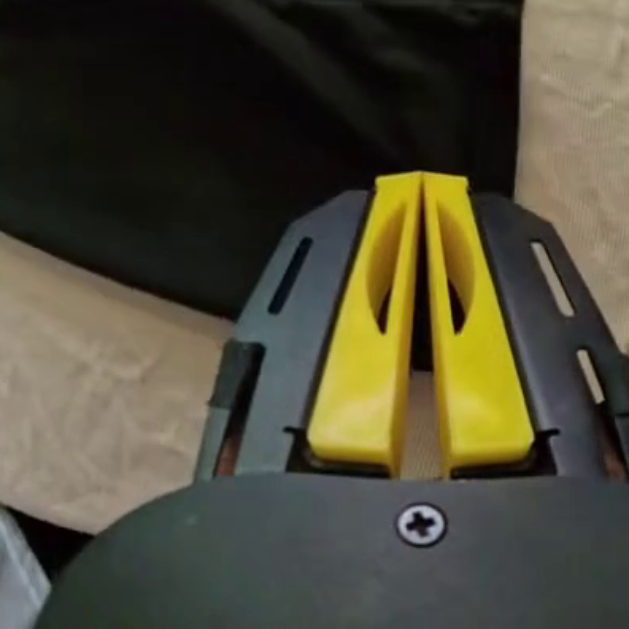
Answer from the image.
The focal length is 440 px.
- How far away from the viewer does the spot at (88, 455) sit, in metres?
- Roughly 0.225 m
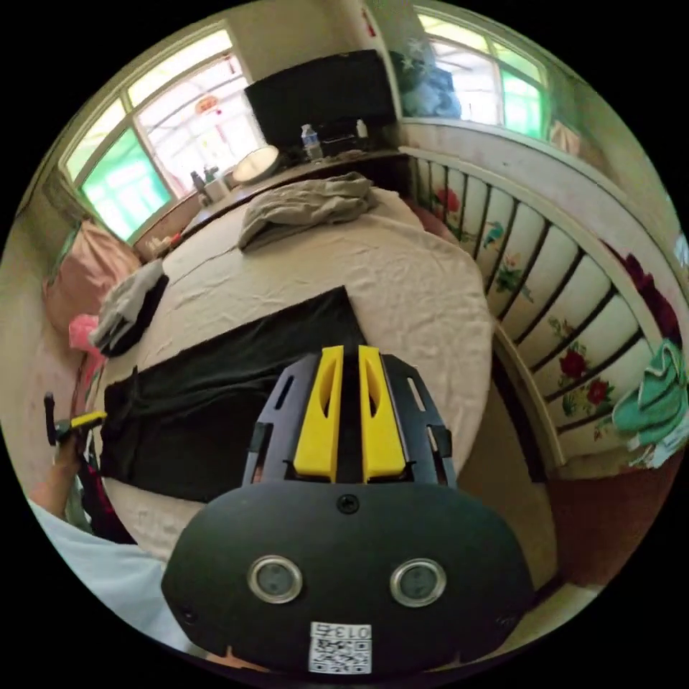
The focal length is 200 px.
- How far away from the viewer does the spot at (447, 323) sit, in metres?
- Roughly 0.270 m
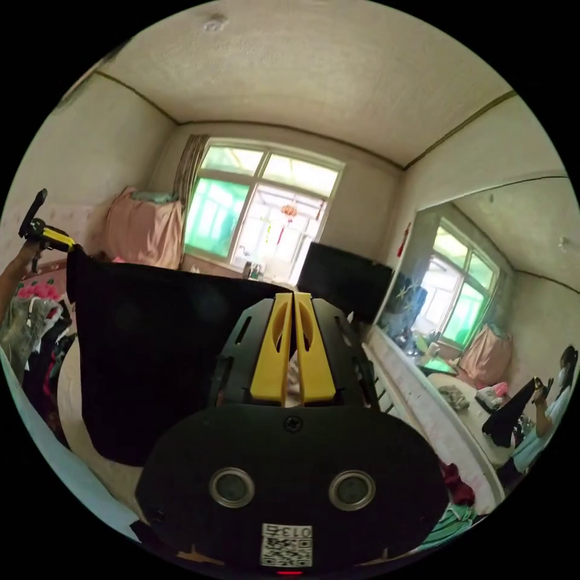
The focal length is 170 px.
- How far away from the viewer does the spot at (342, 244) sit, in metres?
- Roughly 1.775 m
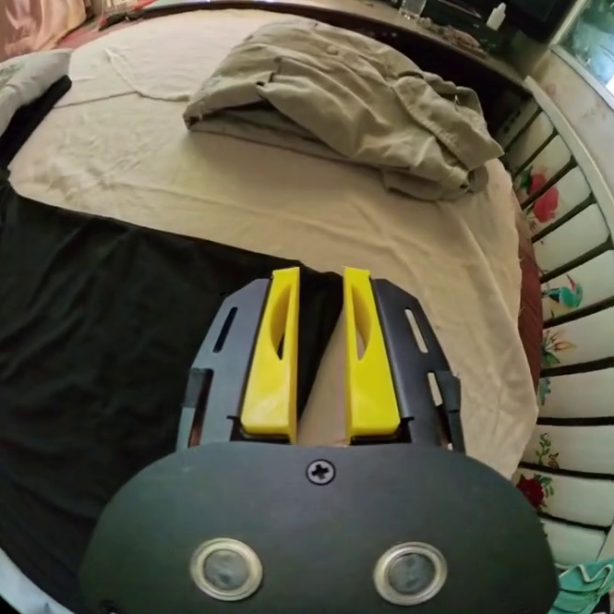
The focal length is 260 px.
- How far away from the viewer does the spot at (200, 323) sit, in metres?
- Roughly 0.220 m
